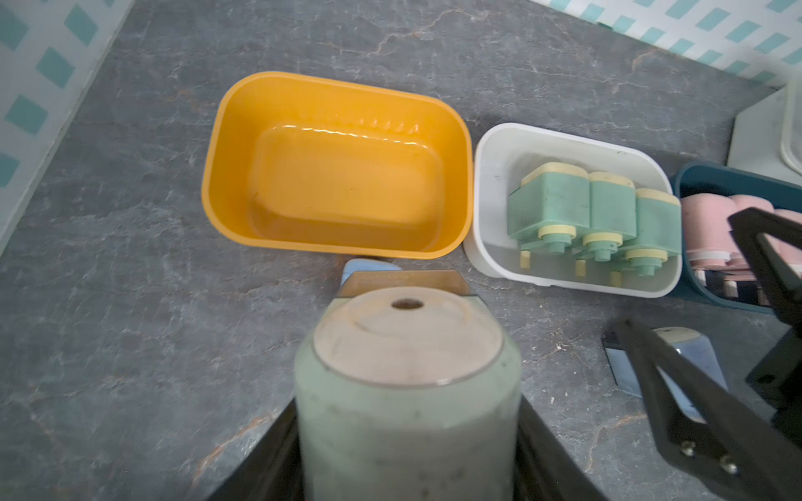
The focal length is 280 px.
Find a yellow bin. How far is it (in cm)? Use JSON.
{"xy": [341, 165], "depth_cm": 32.7}
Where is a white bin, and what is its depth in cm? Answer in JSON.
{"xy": [516, 147], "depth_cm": 33.3}
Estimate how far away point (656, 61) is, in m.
0.466
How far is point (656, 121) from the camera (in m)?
0.438
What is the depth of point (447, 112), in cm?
29.8
